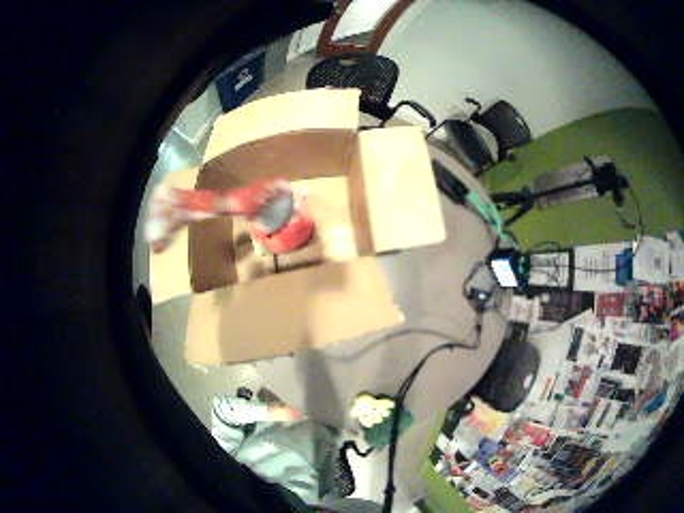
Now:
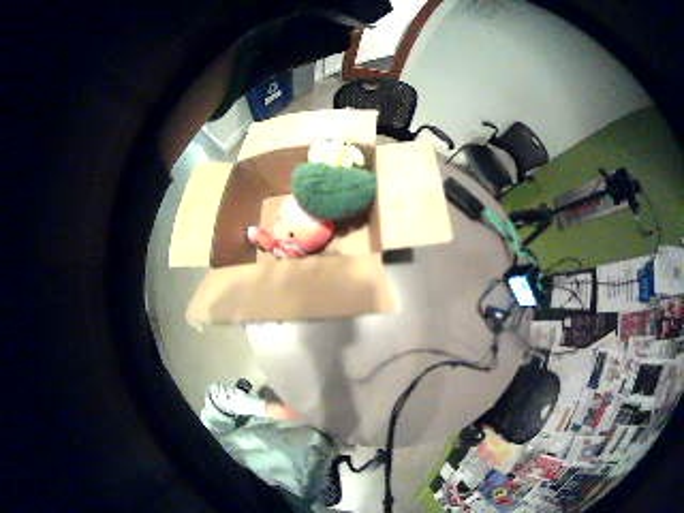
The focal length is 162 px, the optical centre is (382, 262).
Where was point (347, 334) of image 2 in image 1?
hidden
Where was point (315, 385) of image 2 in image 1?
[289, 379]
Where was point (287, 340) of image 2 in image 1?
hidden
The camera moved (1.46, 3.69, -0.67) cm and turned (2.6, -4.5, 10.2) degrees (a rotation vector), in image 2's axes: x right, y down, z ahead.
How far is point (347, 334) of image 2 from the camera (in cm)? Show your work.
Same point in image 1: hidden, so can't triangulate
Depth ≈ 34.8 cm
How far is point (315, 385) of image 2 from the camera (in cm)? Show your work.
Same point in image 1: (289, 379)
Lens distortion: too large to triangulate
Depth ≈ 30.8 cm
